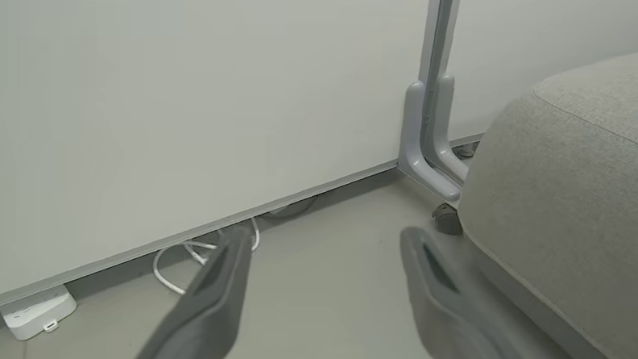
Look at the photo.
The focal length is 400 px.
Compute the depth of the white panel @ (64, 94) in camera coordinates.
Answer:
It's roughly 49 centimeters from the lens.
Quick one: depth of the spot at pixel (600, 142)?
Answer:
It's 39 centimeters away.
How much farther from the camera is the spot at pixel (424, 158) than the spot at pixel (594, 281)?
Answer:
Close to 47 centimeters.
